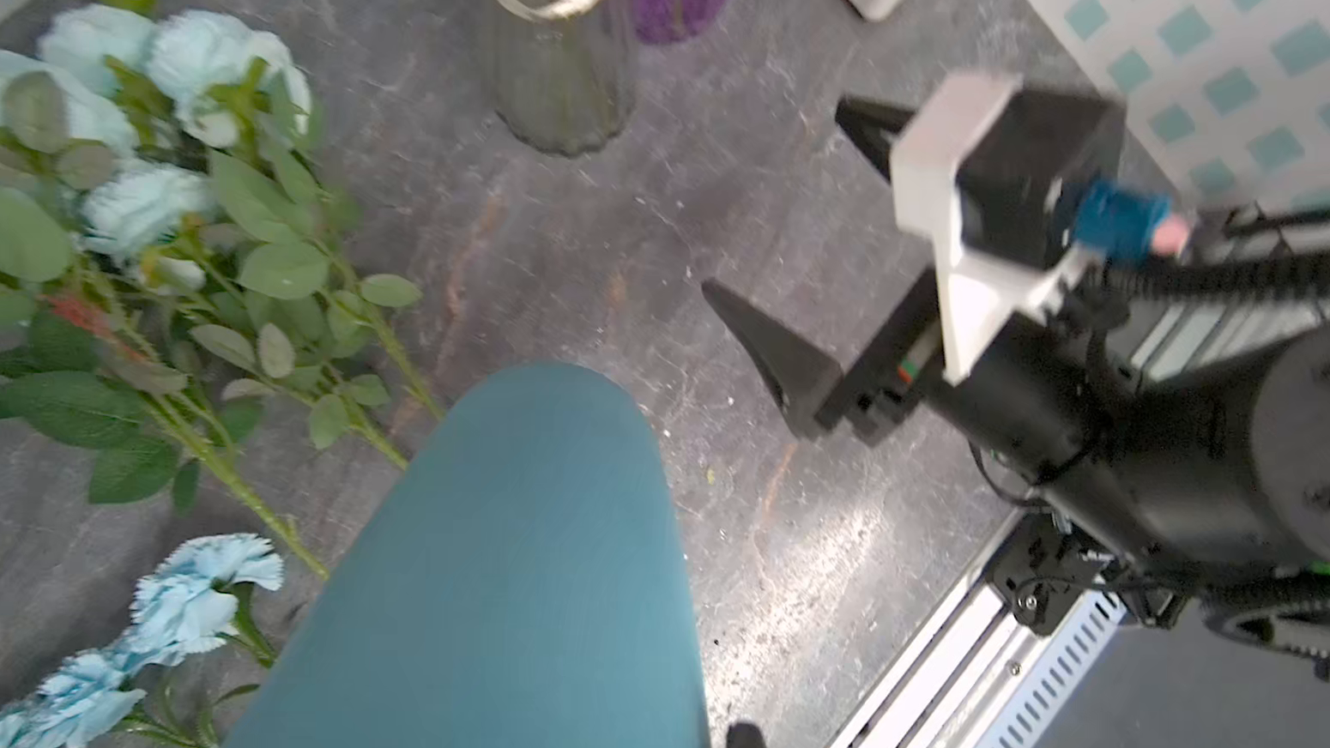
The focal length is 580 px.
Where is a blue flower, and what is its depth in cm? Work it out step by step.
Location: (81, 705)
Opposite edges: (44, 680), (97, 737)
Size in the image = √((97 - 44)² + (737 - 680)²) = 78 px
Real size ≈ 3.9 cm
Depth = focal length · real size / size in the image = 580 · 3.9 / 78 = 29.0 cm
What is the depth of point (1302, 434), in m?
0.147
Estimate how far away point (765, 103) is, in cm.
44.4
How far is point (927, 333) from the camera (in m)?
0.211
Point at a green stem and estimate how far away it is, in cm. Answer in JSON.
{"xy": [166, 416], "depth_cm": 31.2}
